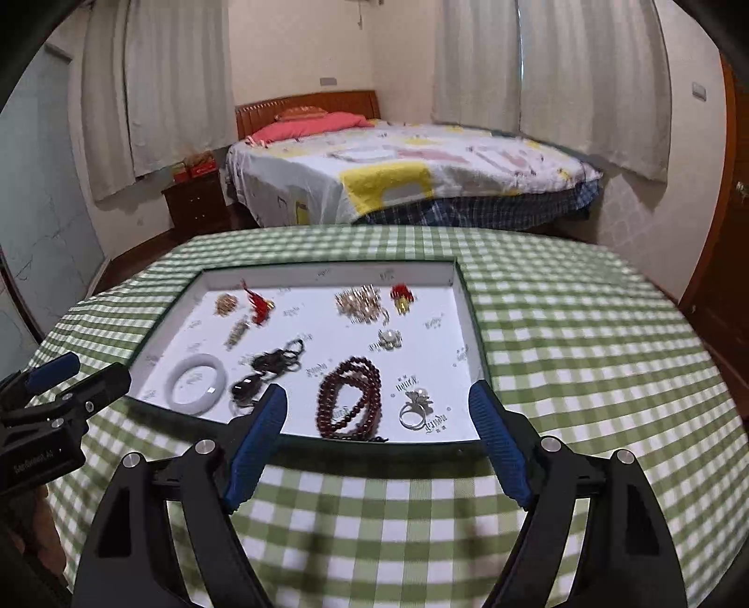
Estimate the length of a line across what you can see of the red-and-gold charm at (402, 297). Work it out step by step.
Actual size ≈ 3.1 cm
Edges: (396, 285), (409, 310)
Size in the image = √((409 - 396)² + (310 - 285)²) = 28 px
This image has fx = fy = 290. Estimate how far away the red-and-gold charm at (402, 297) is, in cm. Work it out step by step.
Depth = focal length × actual size / size in the image = 290 × 3.1 / 28 = 32.1 cm
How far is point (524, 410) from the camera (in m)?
0.196
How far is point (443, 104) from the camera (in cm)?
166.3
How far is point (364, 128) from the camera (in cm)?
181.5
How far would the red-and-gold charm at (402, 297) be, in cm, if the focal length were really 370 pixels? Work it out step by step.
Depth = focal length × actual size / size in the image = 370 × 3.1 / 28 = 41.0 cm
